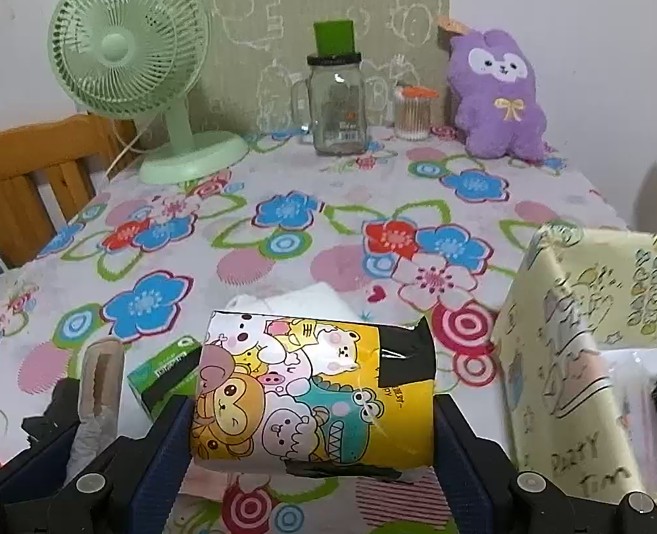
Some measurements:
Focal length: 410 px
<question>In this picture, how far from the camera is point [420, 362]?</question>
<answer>~116 mm.</answer>
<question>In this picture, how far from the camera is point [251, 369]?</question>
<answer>~115 mm.</answer>
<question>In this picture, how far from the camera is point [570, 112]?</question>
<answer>~594 mm.</answer>
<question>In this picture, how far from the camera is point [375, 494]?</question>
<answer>~181 mm.</answer>
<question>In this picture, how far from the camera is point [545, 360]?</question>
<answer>~154 mm.</answer>
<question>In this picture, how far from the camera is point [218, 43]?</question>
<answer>~576 mm.</answer>
